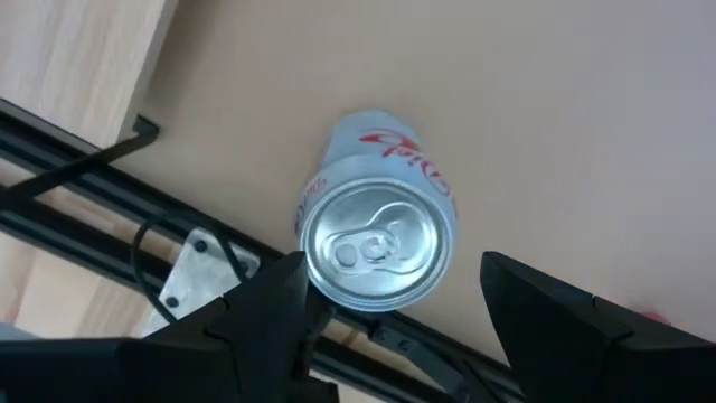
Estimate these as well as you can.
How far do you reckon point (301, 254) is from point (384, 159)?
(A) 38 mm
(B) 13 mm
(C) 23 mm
A
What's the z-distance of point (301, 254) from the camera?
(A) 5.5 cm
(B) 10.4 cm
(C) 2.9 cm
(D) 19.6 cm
B
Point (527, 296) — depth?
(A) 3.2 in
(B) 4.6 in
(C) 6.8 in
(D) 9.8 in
A
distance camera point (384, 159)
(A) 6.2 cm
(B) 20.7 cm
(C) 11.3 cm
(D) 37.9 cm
C
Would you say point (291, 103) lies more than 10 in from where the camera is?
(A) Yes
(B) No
B
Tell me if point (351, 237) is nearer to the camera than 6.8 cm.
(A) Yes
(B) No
B
